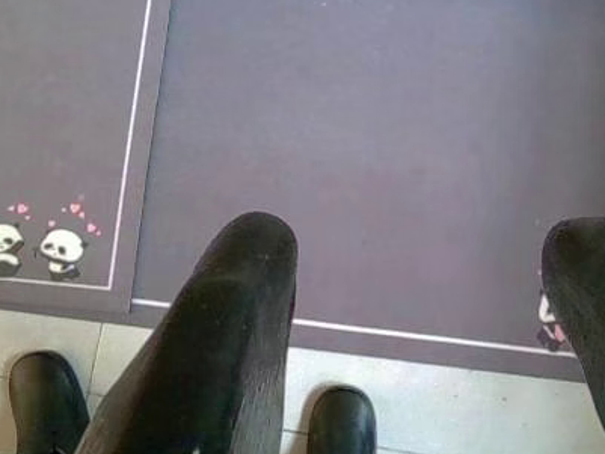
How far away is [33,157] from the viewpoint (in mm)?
691

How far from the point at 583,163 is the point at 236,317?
2.118 ft

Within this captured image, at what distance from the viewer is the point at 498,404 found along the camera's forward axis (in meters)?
0.61

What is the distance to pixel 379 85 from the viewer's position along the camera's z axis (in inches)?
26.15

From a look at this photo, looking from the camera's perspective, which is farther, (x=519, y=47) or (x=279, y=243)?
(x=519, y=47)

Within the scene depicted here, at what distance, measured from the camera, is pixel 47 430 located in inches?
23.51

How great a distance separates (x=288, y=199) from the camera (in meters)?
0.66

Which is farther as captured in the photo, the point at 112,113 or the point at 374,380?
the point at 112,113

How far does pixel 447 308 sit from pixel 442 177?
14.0cm

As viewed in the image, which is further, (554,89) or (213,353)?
(554,89)

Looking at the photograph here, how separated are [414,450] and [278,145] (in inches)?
13.84

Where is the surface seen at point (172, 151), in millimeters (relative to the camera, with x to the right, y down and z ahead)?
(-139, -82, 679)

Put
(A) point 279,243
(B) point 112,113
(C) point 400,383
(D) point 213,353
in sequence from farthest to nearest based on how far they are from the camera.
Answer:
(B) point 112,113, (C) point 400,383, (A) point 279,243, (D) point 213,353

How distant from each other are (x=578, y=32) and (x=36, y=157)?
606 mm

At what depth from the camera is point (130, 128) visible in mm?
683

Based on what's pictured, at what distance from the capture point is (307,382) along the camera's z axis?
25.35 inches

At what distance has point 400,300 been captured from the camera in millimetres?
637

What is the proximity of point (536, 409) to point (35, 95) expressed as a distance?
2.075 feet

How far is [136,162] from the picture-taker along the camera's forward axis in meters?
0.68

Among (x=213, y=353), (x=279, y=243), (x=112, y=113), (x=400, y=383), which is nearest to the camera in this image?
(x=213, y=353)

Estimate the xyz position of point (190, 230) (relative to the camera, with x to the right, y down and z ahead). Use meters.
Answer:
(-0.118, 0.003, 0.668)

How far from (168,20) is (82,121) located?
145mm

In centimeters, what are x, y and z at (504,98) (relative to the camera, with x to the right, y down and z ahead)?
(22.0, -14.0, 64.7)
